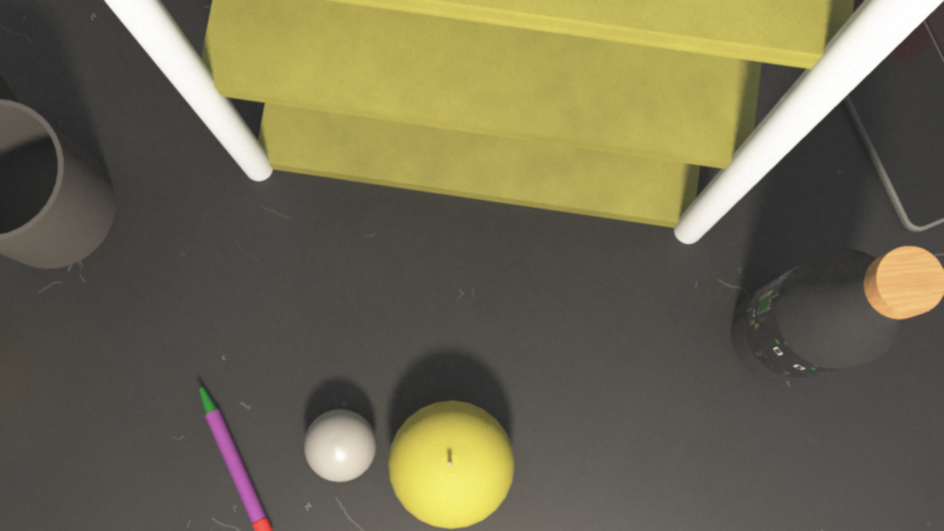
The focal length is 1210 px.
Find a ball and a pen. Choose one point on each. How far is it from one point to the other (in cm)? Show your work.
Ball: pixel (340, 445), depth ≈ 69.9 cm
Pen: pixel (234, 463), depth ≈ 73.0 cm
Difference in the image plane ≈ 6.9 cm
Depth difference = 73.0 - 69.9 = 3.1 cm
Straight-line distance = √(difference in the image plane² + depth difference²) = √(6.9² + 3.1²) = 7.6 cm
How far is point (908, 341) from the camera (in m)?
0.750
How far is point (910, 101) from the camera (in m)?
0.765
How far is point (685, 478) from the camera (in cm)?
73.7
